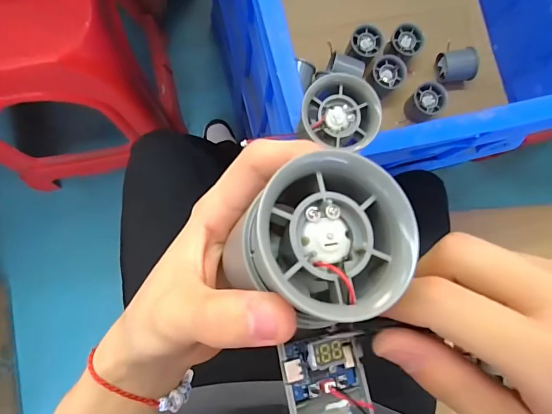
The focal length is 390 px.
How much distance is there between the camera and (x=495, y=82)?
709mm

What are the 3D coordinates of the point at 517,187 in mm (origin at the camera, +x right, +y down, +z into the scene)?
(619, -49, 1002)

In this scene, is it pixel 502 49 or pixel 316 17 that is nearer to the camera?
pixel 502 49

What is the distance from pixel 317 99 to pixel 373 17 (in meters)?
0.608

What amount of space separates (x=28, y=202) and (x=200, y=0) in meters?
0.632

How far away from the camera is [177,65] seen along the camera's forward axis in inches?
40.56

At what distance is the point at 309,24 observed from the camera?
2.746 ft

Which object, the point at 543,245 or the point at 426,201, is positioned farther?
the point at 543,245

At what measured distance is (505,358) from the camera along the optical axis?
0.122m

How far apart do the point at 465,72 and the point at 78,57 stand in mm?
602

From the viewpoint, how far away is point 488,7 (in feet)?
2.264

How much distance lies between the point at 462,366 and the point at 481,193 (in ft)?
3.346

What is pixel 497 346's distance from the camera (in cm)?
12.3

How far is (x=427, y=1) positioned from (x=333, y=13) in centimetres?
18.4

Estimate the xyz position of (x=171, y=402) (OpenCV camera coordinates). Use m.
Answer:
(-0.059, 0.111, 0.223)

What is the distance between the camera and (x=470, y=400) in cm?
13.7

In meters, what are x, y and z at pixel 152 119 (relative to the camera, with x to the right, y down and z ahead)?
(-0.231, -0.164, 0.733)

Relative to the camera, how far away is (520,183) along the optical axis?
0.994 m

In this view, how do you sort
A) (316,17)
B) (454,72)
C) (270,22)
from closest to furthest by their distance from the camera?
(270,22) < (454,72) < (316,17)

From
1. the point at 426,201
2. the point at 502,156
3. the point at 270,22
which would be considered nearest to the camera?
the point at 270,22

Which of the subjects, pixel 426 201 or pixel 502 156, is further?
pixel 502 156

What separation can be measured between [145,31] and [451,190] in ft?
2.744

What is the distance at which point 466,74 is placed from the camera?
66.1 centimetres
